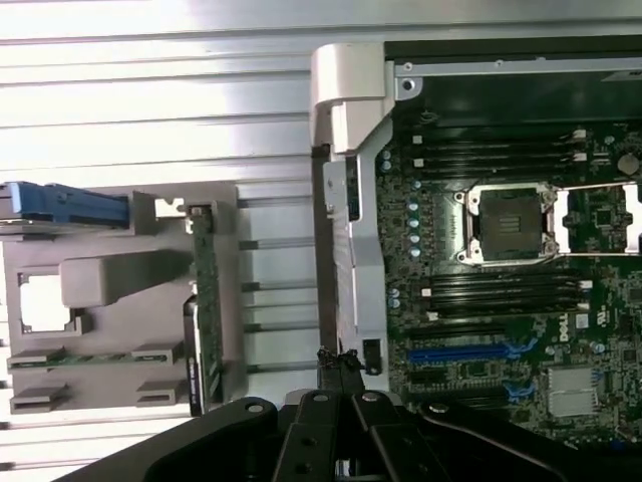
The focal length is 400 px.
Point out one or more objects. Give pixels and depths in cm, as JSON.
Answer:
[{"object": "gpu", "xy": [207, 302], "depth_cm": 31.2}]

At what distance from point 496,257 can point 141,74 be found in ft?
1.226

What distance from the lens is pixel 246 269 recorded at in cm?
37.9

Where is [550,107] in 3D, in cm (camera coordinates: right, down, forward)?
(18.2, -10.9, 30.9)

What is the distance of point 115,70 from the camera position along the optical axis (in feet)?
1.214

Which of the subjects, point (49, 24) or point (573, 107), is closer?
point (573, 107)

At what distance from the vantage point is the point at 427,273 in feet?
1.194

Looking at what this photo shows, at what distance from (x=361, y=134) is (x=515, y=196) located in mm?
217

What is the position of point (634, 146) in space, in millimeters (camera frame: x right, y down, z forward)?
(294, -93, 365)

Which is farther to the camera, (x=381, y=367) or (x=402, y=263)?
(x=402, y=263)

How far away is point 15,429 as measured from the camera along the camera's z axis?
37.8cm

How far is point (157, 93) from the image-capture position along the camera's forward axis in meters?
0.371

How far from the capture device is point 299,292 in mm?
381

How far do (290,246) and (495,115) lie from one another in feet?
0.699

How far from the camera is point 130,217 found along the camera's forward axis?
0.330 m

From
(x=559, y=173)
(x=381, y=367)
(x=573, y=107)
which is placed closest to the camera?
(x=381, y=367)

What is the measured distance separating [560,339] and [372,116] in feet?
0.979

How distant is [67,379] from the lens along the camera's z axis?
1.208 ft
